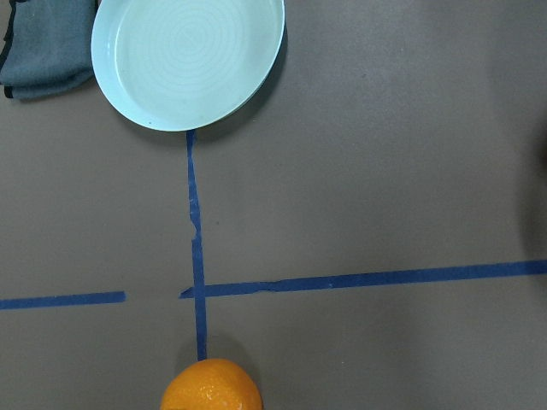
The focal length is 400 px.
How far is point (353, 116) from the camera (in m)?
0.326
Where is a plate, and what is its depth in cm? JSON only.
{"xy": [179, 63], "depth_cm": 36.6}
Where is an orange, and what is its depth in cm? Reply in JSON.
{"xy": [214, 383], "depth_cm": 28.2}
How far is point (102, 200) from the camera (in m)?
0.373
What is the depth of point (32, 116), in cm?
40.4
